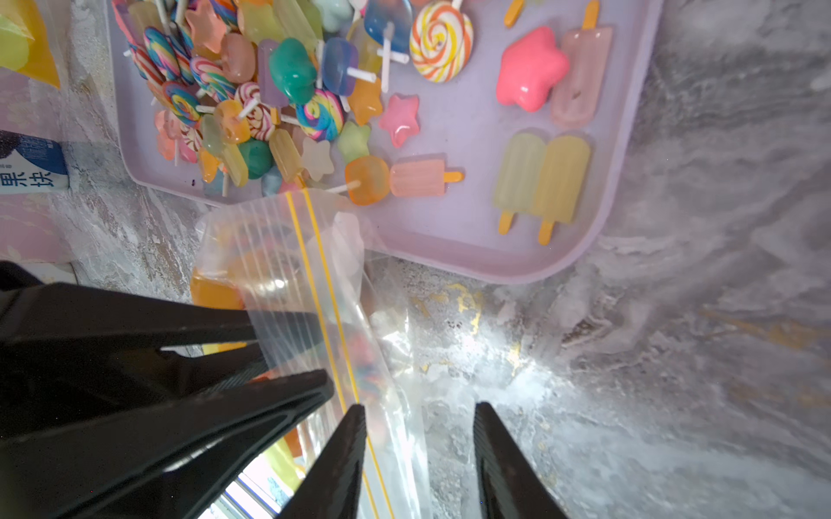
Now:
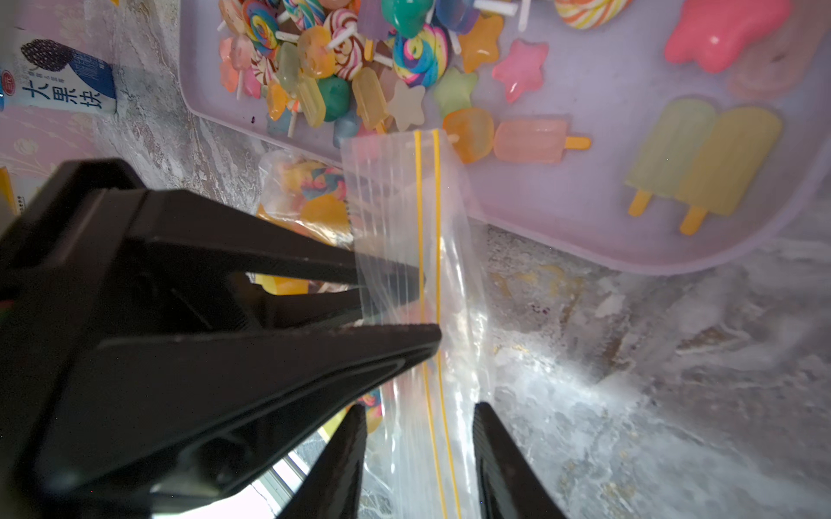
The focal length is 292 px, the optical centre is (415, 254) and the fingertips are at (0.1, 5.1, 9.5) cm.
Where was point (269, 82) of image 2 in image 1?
[199, 149]
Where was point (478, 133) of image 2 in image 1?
[376, 176]
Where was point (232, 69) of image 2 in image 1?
[167, 139]
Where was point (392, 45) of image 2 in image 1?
[295, 108]
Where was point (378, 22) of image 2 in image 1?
[277, 93]
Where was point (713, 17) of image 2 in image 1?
[521, 71]
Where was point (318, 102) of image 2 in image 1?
[240, 164]
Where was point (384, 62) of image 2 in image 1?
[293, 122]
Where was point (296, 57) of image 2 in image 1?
[217, 127]
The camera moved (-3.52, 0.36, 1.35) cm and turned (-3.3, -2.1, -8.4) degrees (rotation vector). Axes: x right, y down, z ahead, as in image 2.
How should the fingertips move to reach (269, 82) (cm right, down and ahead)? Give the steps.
Match in image 1: (199, 149)
Lens distortion: small
Corrected for the turn = (199, 149) rotated by (3.3, 2.1, 8.4) degrees = (229, 103)
Parallax in x = 229 − 269 = -40 px
Pixels from centre = 229 − 415 = -186 px
Depth = (focal length × move right − pixels from centre × move ahead) / parallax = (292 × (-3.52) − (-186) × 1.35) / (-40) = (-1027.84 − (-251.1)) / (-40) = -776.74 / (-40) = 19.4 cm
Right of the camera ≈ -9.7 cm
Down from the camera ≈ -10.7 cm
Offset = (right, down, depth) − fingertips = (-9.7, -10.7, 19.4) − (0.1, 5.1, 9.5) = (-9.8, -15.8, 9.9) cm
Between the fingers? no
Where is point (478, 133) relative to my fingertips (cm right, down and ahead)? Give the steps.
Match in image 1: (376, 176)
Lens distortion: small
Corrected for the turn = (376, 176) rotated by (3.3, 2.1, 8.4) degrees = (399, 154)
Parallax in x = 399 − 478 = -79 px
Pixels from centre = 399 − 415 = -16 px
Depth = (focal length × move right − pixels from centre × move ahead) / parallax = (292 × (-3.52) − (-16) × 1.35) / (-79) = (-1027.84 − (-21.6)) / (-79) = -1006.24 / (-79) = 12.7 cm
Right of the camera ≈ 2.8 cm
Down from the camera ≈ -5.0 cm
Offset = (right, down, depth) − fingertips = (2.8, -5.0, 12.7) − (0.1, 5.1, 9.5) = (2.7, -10.1, 3.2) cm
Between the fingers? no
